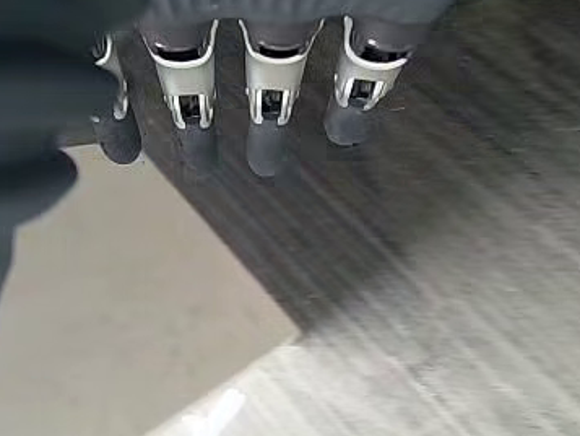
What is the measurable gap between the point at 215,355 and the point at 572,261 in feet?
1.656

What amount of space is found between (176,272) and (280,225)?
0.213 metres

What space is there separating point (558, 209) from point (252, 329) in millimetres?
480

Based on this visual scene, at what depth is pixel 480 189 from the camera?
0.719m

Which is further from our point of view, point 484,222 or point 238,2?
point 484,222

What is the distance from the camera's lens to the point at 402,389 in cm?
88.5

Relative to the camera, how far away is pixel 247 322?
2.872ft

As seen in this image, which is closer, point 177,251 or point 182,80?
point 182,80

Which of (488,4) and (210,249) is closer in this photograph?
(488,4)

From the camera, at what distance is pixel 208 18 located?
97 millimetres

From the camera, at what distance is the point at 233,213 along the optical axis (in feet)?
3.358

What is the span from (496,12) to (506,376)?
485mm

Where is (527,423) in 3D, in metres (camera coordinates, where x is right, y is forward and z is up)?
(0.332, 0.765, -0.293)

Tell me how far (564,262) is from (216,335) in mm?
497

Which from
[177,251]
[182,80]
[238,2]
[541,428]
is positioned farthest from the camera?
[177,251]

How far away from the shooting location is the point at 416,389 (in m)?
0.868

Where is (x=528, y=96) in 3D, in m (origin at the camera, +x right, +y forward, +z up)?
(0.278, 0.656, 0.141)

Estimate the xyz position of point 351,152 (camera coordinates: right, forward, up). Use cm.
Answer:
(9.4, 82.3, 10.0)

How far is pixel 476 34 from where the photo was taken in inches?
26.41

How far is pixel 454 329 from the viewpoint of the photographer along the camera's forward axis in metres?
0.797

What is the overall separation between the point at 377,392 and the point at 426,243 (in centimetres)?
30.7

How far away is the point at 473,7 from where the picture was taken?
26.19 inches

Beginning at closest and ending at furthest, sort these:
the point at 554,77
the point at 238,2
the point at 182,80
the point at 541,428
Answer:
the point at 238,2 → the point at 182,80 → the point at 554,77 → the point at 541,428
